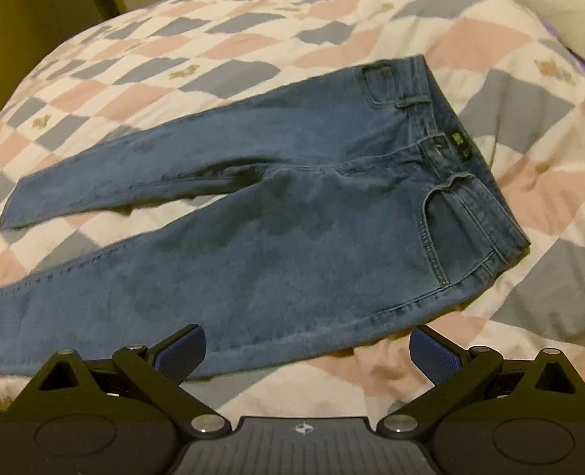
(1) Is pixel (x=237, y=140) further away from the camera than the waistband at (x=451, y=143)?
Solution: yes
